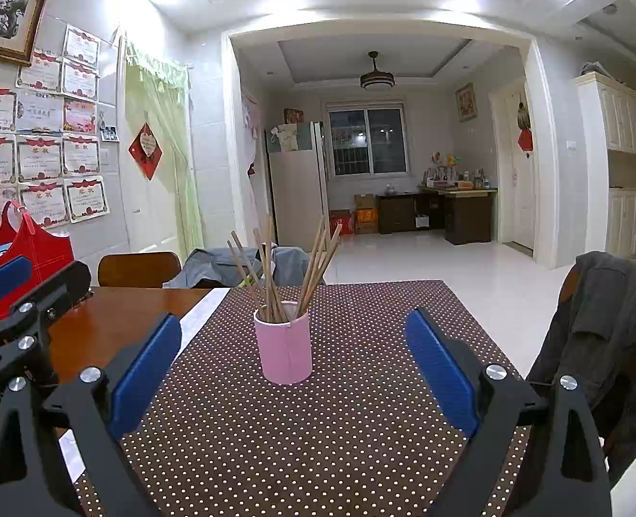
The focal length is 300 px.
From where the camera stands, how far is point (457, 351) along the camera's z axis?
8.8 cm

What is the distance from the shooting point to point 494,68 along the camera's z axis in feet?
8.84

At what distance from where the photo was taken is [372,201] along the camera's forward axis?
4826 millimetres

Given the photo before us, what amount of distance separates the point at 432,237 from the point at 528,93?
2.44 meters

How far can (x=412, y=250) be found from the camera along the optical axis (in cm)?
365.1

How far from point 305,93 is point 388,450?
5.08m

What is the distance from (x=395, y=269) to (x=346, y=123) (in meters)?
2.82

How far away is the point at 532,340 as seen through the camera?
1445mm

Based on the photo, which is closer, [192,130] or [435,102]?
[192,130]

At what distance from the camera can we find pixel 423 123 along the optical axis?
4.45 meters

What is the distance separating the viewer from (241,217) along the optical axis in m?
2.42

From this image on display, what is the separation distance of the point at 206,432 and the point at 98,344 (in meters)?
0.38

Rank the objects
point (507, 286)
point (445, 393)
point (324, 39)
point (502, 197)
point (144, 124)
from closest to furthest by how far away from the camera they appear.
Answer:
point (445, 393)
point (144, 124)
point (507, 286)
point (324, 39)
point (502, 197)

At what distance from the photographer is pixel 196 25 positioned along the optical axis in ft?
5.99

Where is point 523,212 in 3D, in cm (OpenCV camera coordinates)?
(260.7, -50.4, 306.4)

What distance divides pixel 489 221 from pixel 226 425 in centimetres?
406.2

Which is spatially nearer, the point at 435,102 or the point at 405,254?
the point at 405,254

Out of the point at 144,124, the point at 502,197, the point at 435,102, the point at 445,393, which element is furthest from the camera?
the point at 435,102

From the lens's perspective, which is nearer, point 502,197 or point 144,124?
point 144,124

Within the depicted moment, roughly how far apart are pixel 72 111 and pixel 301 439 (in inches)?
60.34

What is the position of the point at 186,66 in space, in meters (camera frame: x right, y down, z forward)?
(-1.118, -1.653, 1.998)

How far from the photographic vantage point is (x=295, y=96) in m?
4.40

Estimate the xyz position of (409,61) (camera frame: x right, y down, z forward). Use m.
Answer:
(1.367, -2.722, 3.386)
